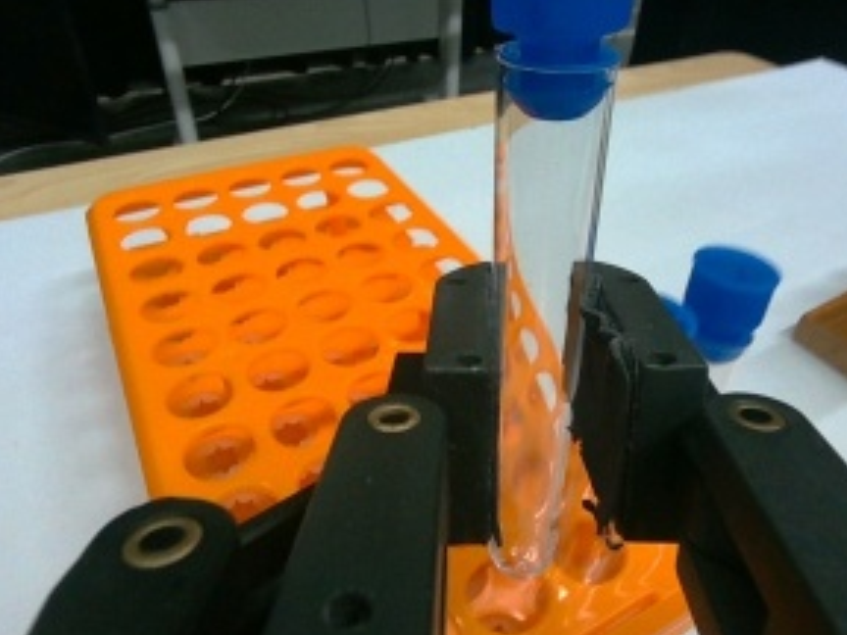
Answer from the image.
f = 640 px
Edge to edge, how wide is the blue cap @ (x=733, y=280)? 1.4 centimetres.
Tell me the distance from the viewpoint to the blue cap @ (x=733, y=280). 11.8 centimetres.
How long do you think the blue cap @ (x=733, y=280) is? 2.2 centimetres.
